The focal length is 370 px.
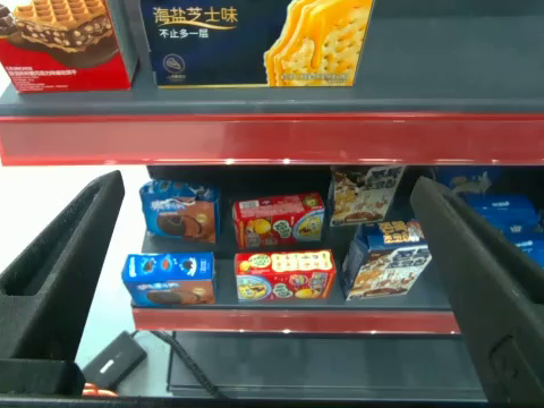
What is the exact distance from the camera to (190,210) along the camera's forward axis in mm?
583

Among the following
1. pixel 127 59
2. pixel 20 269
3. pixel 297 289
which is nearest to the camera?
pixel 20 269

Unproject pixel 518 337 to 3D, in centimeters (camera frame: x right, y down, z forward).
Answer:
(5.1, 2.8, 8.1)

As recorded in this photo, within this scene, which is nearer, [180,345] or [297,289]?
[297,289]

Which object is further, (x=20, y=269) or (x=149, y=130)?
(x=149, y=130)

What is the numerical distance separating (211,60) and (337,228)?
0.430 metres

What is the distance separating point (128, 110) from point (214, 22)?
86 millimetres

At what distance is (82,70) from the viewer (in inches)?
10.18

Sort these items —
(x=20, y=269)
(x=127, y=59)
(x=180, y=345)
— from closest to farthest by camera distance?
(x=20, y=269) < (x=127, y=59) < (x=180, y=345)

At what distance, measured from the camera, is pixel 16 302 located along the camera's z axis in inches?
2.88

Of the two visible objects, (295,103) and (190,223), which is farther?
(190,223)

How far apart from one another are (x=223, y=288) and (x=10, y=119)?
0.403m

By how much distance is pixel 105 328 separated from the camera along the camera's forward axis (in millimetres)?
1027

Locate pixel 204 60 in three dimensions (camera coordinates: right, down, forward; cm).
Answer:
(-4.8, -10.2, 26.1)

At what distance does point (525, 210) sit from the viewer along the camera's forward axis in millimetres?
566

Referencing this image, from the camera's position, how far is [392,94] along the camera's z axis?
28.0 cm

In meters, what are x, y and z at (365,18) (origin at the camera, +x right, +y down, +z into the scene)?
(0.060, -0.119, 0.245)

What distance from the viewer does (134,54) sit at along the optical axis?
276 millimetres

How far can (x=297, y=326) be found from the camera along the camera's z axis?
62.8cm

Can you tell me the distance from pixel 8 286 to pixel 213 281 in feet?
1.547

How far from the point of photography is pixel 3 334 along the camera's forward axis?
6.6 centimetres

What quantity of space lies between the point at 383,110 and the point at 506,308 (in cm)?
21.2

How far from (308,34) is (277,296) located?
0.438 metres
